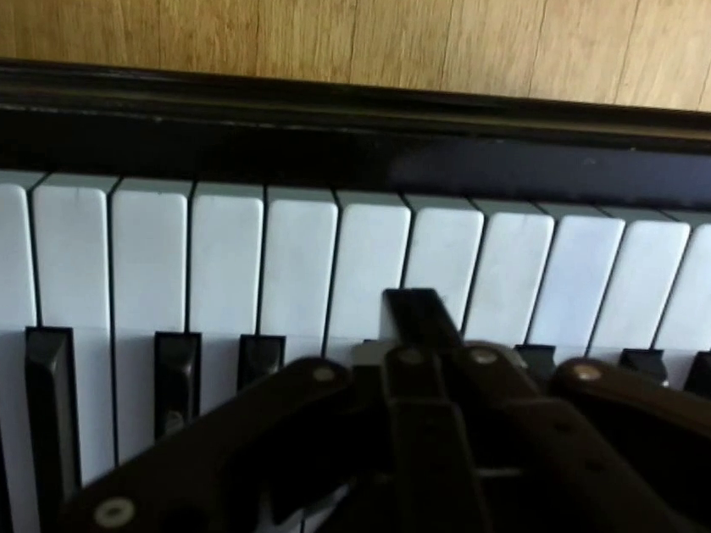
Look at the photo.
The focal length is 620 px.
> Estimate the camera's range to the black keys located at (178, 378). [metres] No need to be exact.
0.20
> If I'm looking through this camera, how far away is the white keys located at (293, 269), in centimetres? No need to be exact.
20
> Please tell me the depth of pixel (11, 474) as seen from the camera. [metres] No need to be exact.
0.21
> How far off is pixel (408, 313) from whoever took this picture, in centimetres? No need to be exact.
15
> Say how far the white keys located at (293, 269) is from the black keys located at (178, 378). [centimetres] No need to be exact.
5
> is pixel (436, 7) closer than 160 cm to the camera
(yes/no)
Yes
